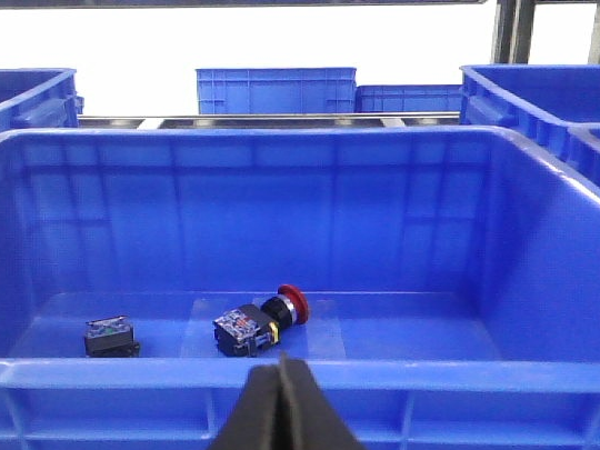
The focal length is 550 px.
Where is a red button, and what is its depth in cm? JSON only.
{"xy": [263, 317], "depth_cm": 45.4}
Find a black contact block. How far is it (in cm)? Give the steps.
Location: (111, 335)
Edge pixels: (84, 336), (133, 336)
Size in the image = 133 - 84 = 49 px
True size: about 3.7 cm
Distance from the camera = focal length * true size / size in the image = 550 * 3.7 / 49 = 41.5 cm
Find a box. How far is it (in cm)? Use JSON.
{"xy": [161, 376], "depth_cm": 18.3}
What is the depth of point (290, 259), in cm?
51.4
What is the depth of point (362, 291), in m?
0.529
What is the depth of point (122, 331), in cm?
43.0
